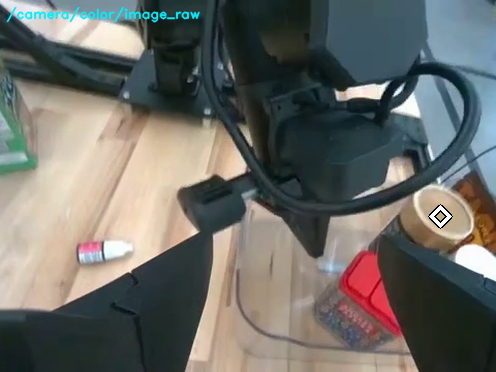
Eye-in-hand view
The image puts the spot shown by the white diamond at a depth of 11.6 inches.
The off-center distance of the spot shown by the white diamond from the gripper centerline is 5.5 inches right.
